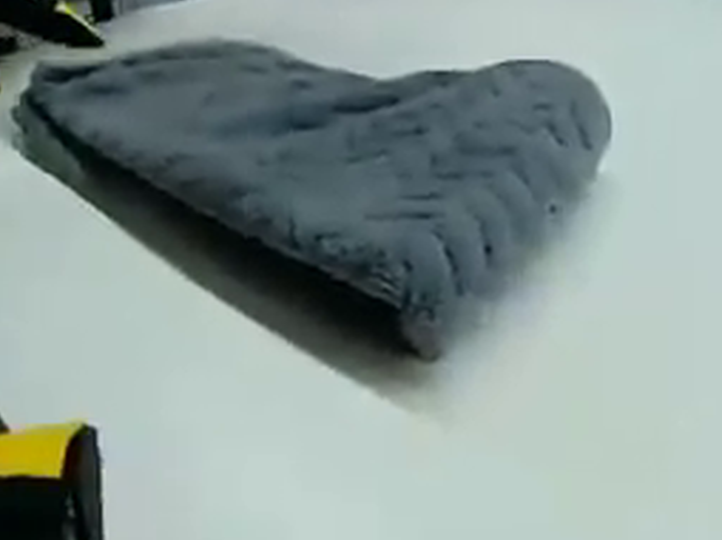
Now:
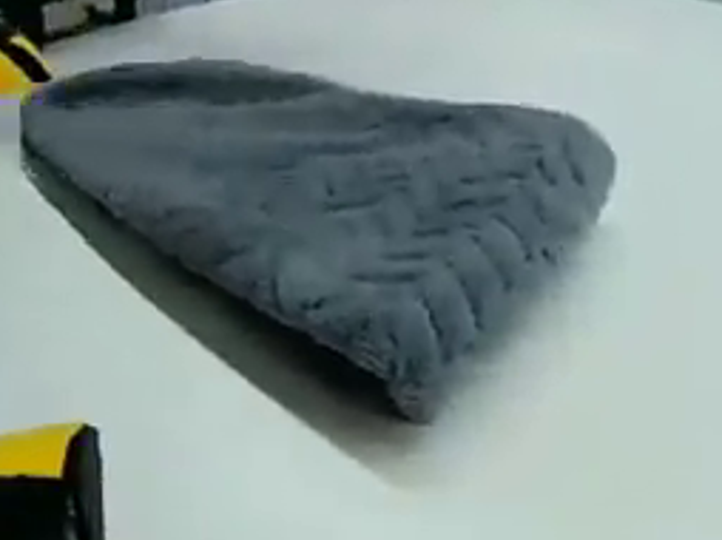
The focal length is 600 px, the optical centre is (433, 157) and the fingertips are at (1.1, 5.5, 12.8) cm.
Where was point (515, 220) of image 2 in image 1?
[526, 170]
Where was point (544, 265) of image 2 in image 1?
[550, 218]
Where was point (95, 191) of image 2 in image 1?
[102, 147]
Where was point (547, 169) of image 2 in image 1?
[555, 126]
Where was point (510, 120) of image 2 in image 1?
[525, 74]
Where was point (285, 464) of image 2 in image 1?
[302, 409]
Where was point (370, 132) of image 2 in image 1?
[385, 90]
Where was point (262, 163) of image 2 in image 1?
[272, 122]
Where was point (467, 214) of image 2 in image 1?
[481, 162]
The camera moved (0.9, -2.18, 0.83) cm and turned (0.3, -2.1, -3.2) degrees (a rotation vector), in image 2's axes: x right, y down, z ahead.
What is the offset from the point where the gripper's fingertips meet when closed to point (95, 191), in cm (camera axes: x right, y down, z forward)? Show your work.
In image 1: (102, 147)
Lens distortion: too large to triangulate
Estimated depth ≈ 28.0 cm
Right of the camera ≈ -17.8 cm
Down from the camera ≈ 1.8 cm
Offset = (right, down, depth) - fingertips = (-17.8, 1.8, 28.0) - (1.1, 5.5, 12.8) = (-18.9, -3.7, 15.2) cm
Would the fingertips close on that exact spot? no
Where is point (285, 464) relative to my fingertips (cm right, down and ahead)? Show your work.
In image 1: (302, 409)
Lens distortion: too large to triangulate
Estimated depth ≈ 17.3 cm
Right of the camera ≈ -4.8 cm
Down from the camera ≈ 10.0 cm
Offset = (right, down, depth) - fingertips = (-4.8, 10.0, 17.3) - (1.1, 5.5, 12.8) = (-5.9, 4.5, 4.5) cm
Would the fingertips close on that exact spot? no
